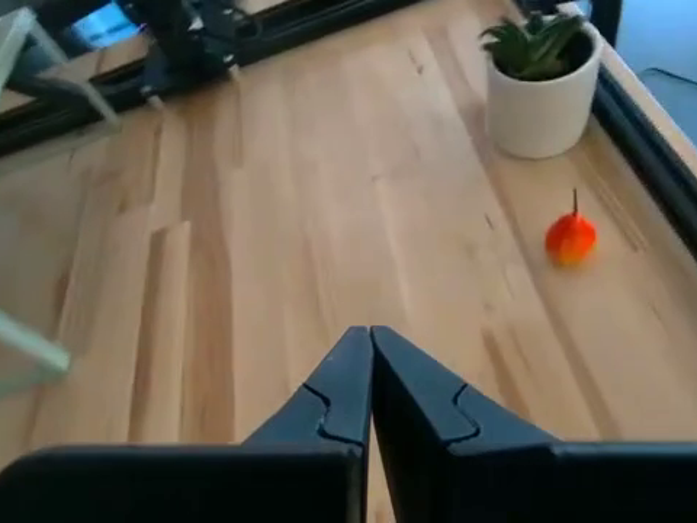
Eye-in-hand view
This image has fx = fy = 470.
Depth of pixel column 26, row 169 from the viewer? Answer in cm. 58.0 cm, roughly.
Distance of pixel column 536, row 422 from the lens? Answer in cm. 27.7 cm from the camera.
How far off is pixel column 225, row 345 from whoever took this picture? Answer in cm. Estimated at 36.1 cm.
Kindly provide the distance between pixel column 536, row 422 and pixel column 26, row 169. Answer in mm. Just about 639 mm.
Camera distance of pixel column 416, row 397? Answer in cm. Estimated at 7.0 cm.
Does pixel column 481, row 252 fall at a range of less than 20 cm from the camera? No.
